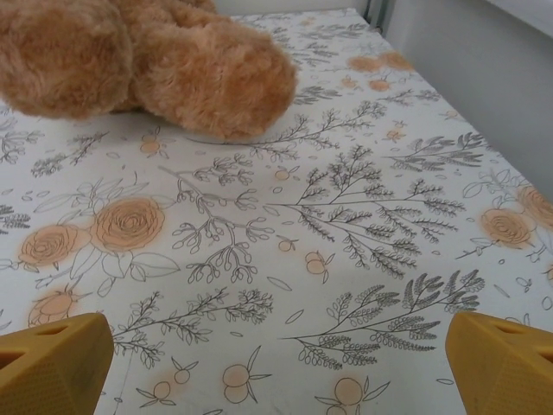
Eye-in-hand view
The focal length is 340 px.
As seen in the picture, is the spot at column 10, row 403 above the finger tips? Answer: no
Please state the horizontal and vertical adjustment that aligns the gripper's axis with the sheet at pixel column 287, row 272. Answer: 0.5 cm right; 3.7 cm down
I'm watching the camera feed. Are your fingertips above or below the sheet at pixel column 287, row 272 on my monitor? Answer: below
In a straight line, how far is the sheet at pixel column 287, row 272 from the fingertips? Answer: about 8.3 cm
